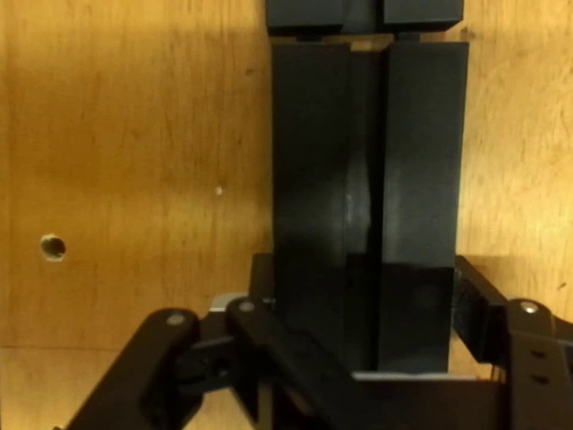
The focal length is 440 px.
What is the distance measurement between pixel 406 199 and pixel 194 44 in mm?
92

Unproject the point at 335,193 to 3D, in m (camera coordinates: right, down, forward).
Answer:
(0.016, -0.007, 0.145)

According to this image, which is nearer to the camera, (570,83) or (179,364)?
(179,364)

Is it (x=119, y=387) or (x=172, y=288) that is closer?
(x=119, y=387)

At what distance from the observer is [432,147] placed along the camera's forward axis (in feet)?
0.47

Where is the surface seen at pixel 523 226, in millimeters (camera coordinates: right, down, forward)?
(90, 4, 167)

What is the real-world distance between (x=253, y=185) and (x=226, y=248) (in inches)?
1.05

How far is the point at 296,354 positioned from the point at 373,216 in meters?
0.07

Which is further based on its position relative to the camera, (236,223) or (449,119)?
(236,223)

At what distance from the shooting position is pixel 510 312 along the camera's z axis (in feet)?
0.40

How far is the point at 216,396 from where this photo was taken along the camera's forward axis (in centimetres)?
17.7

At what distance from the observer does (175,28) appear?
15.6cm

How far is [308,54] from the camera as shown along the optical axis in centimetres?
13.7

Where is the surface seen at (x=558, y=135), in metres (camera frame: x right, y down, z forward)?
(0.099, -0.029, 0.162)

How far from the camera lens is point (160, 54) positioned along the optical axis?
0.16 meters

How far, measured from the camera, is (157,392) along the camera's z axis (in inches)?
3.48

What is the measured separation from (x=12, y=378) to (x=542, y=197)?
219 mm

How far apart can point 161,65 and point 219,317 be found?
9.4cm

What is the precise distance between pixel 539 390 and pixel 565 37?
13.2 cm

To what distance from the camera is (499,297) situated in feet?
0.44

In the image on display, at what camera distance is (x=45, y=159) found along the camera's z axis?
16.2cm

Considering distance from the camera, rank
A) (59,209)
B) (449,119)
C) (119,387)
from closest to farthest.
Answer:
(119,387)
(449,119)
(59,209)

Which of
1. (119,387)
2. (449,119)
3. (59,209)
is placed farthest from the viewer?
(59,209)
